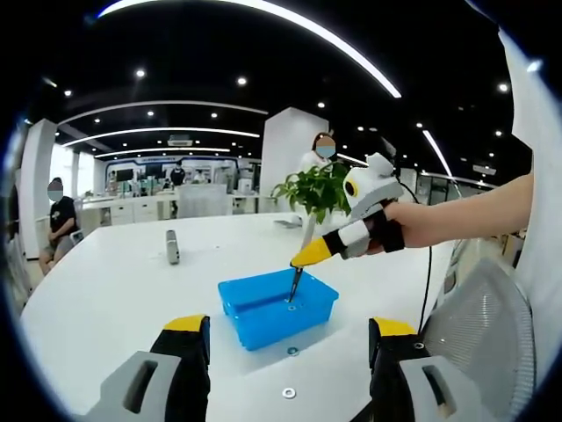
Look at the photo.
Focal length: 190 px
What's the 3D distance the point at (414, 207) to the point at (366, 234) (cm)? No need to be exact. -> 8
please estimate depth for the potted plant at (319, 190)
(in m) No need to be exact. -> 0.72
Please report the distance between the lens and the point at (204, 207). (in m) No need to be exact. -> 1.57
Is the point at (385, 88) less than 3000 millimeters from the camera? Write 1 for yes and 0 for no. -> 1
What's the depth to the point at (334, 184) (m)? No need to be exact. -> 0.74
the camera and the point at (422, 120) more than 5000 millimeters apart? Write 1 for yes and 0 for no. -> 0
